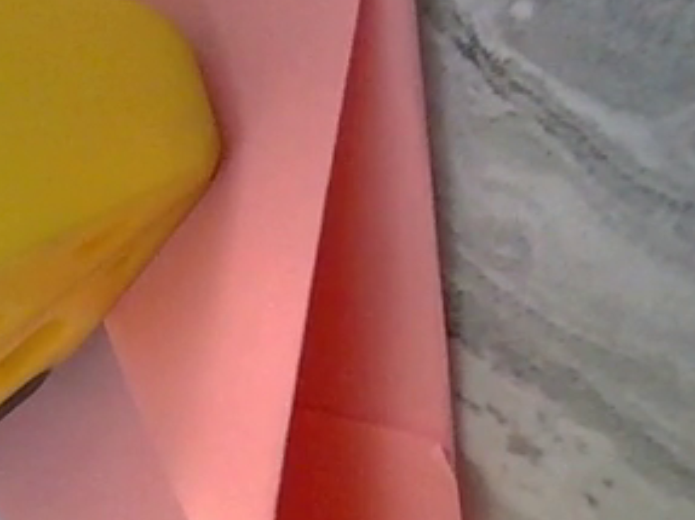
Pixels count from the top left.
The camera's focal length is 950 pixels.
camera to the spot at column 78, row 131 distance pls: approximately 3 in
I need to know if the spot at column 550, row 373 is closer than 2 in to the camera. no
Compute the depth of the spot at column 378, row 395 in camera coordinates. approximately 3 in
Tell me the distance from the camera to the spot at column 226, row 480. approximately 4 in
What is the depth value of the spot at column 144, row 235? approximately 3 in
